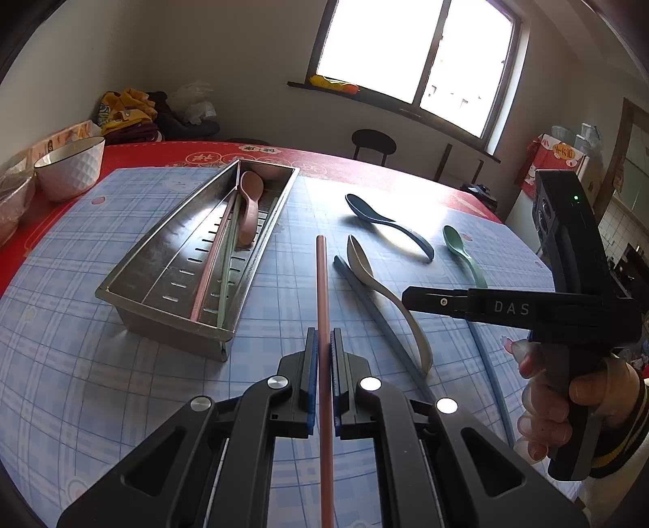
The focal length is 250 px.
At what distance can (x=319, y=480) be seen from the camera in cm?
10.0

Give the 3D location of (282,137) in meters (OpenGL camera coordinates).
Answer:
(-0.211, 0.695, -1.164)

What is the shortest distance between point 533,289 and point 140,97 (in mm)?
1316

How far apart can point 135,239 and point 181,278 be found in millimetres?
88

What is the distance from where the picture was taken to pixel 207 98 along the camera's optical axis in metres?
0.826

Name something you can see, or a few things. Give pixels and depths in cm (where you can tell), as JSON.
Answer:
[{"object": "pink chopstick", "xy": [321, 284]}, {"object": "pink spoon", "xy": [249, 211], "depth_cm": 25.2}, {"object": "steel tray", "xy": [121, 284], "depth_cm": 12.6}]

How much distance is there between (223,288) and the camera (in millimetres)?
189

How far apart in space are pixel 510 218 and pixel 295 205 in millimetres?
2016

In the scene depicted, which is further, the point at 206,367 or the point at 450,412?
the point at 206,367

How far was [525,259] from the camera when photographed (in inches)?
17.14

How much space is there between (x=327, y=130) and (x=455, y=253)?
1134mm

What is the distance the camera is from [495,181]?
152.7 centimetres

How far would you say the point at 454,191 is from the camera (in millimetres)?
679

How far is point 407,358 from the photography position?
0.173 m

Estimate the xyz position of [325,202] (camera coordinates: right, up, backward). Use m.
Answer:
(0.005, 0.101, -0.363)

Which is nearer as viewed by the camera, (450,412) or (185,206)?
(450,412)

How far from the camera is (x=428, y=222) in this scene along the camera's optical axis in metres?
0.409

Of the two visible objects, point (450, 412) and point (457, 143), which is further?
point (457, 143)
